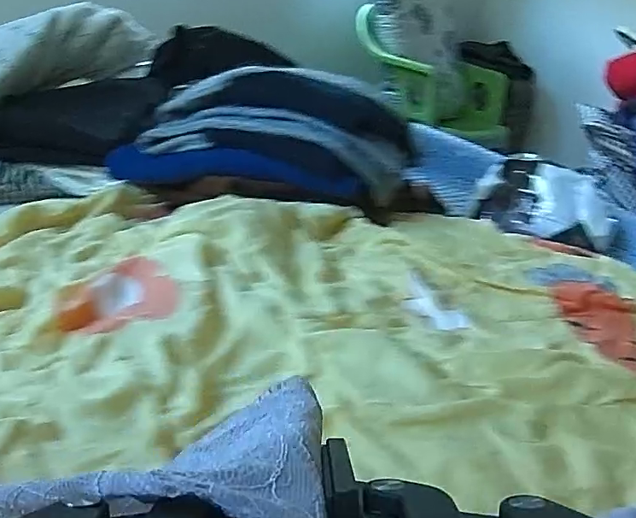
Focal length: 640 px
Tell me how far into the scene the spot at (203, 3) sits, measured from the camera. [feet] -> 6.3 ft
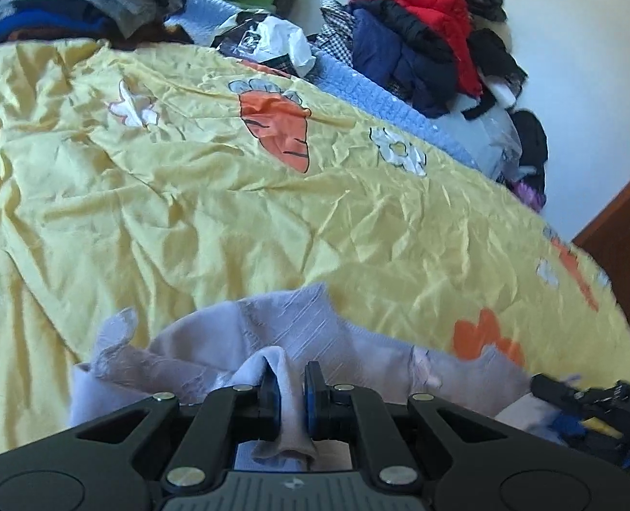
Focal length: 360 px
Tell me how far into the scene the spot at (516, 142) sits, measured from the camera. [feet] -> 4.5 ft
